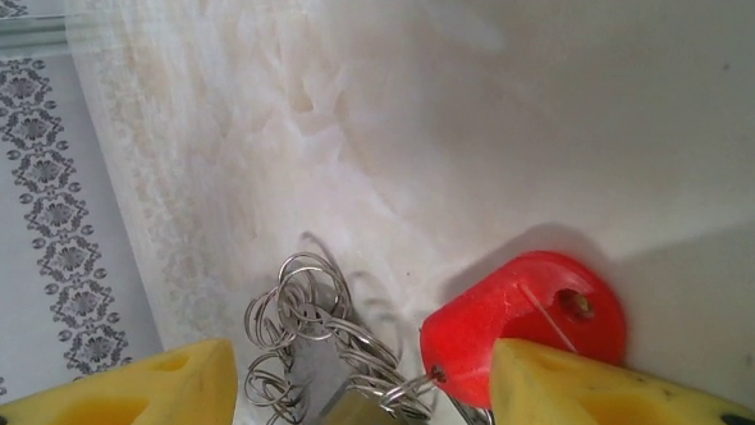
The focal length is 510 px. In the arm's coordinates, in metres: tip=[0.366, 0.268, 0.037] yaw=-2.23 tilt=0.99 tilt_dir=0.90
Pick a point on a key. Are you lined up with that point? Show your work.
Key: pixel (521, 321)
Where the gripper would land if lowered vertically: (440, 324)
Gap right in the picture ≈ 0.016 m
Gap up in the picture ≈ 0.011 m
Picture right, in the arm's axes = (cos(yaw), sin(yaw)) = (cos(-2.23), sin(-2.23)) = (-0.612, -0.790)
Picture up, in the arm's axes = (-sin(yaw), cos(yaw)) = (0.790, -0.612)
Move = gap right × picture right + gap up × picture up = 0.016 × (-0.612, -0.790) + 0.011 × (0.790, -0.612) = (-0.001, -0.019) m
Target = tip + move = (0.366, 0.268) + (-0.001, -0.019) = (0.365, 0.249) m
Distance to move = √((-0.001)² + (-0.019)²) = 0.019 m
Lined up (within 0.02 m)? 0.019 < 0.02, so yes
